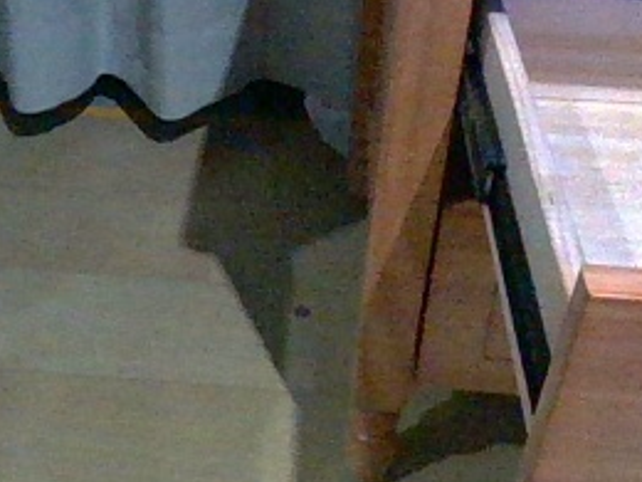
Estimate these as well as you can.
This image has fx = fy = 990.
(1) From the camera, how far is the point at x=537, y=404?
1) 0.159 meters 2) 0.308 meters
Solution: 2)
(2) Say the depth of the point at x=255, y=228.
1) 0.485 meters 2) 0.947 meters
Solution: 2)
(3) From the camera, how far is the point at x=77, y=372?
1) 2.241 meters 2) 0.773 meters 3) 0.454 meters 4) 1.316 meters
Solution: 2)
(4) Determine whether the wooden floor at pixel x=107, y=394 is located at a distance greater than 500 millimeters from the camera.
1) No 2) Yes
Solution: 2)
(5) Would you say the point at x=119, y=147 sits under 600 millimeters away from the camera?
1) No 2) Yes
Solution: 1)
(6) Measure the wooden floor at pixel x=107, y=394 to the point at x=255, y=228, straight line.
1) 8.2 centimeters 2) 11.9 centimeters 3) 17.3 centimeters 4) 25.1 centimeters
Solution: 4)
